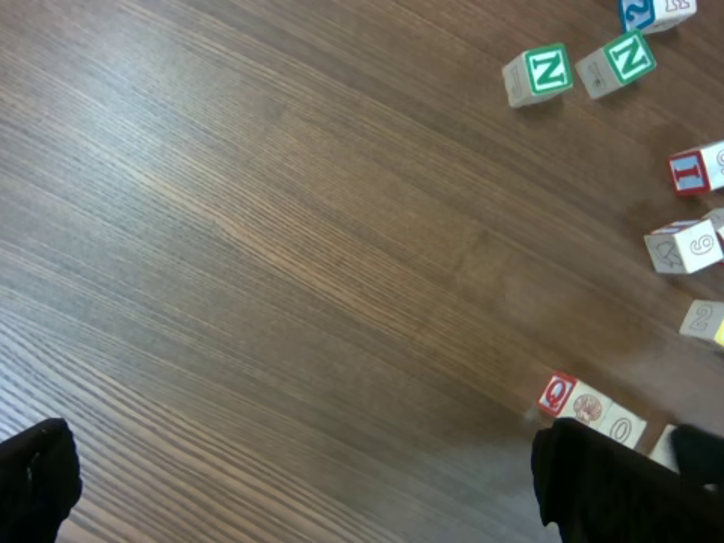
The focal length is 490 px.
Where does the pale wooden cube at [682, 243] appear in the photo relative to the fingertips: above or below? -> above
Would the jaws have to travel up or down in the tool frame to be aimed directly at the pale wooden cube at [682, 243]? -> down
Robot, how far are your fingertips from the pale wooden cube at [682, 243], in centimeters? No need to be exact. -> 35 centimeters
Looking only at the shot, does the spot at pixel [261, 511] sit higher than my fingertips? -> no
